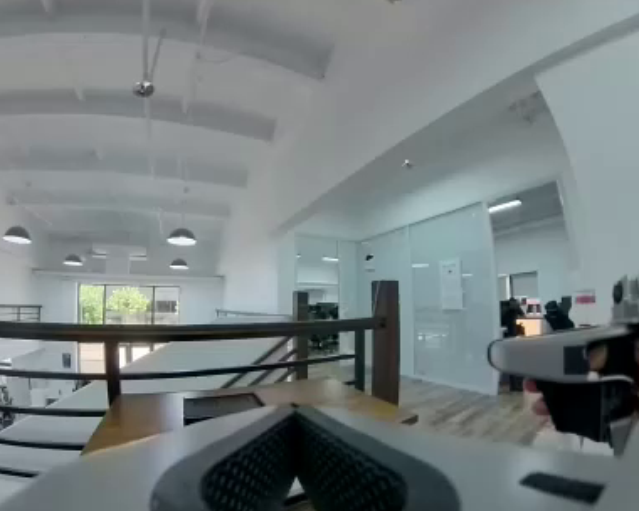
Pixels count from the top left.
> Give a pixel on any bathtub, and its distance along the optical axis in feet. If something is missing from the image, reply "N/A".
N/A
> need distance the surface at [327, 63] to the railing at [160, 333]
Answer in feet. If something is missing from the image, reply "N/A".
10.7 ft.
